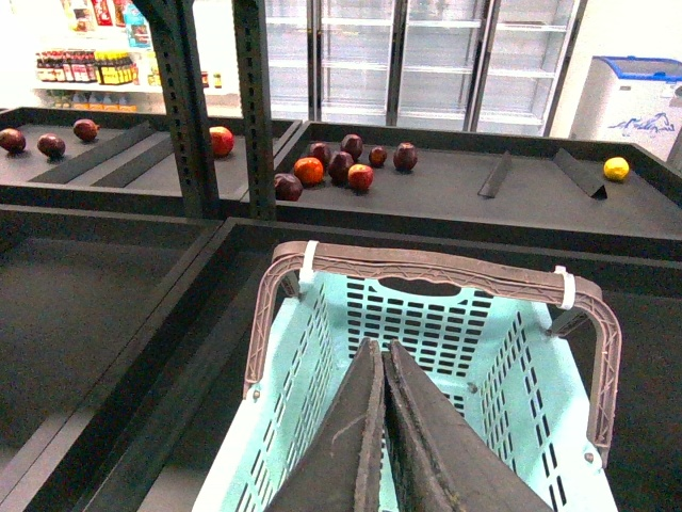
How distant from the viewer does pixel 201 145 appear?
883 mm

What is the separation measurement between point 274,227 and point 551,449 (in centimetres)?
65.0

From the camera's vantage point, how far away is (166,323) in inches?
25.38

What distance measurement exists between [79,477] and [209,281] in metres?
0.375

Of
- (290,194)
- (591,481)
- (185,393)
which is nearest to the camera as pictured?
(591,481)

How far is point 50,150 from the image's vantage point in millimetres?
1385

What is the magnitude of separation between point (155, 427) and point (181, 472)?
3.02 inches

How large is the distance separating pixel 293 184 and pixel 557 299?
0.864m

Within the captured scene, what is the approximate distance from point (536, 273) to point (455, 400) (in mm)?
320

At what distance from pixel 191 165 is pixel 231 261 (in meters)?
0.214

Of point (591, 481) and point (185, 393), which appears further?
point (185, 393)

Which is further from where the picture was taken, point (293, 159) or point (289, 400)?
point (293, 159)

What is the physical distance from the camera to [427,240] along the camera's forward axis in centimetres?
86.1

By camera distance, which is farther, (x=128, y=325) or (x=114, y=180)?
(x=114, y=180)

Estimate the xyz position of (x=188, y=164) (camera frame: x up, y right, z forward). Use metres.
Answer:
(0.197, -0.313, 0.871)

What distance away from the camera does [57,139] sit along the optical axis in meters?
1.392

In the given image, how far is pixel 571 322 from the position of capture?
0.391m

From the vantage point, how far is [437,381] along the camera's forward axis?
2.025 ft

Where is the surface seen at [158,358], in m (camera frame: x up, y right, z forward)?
(-0.144, -0.268, 0.622)

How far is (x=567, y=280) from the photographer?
1.063 ft

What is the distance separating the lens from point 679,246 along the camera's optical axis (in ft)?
2.864

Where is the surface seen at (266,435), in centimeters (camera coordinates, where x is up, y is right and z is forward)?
(-15.4, -6.5, 37.3)

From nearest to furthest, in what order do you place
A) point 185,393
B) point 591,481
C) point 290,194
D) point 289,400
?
1. point 591,481
2. point 289,400
3. point 185,393
4. point 290,194
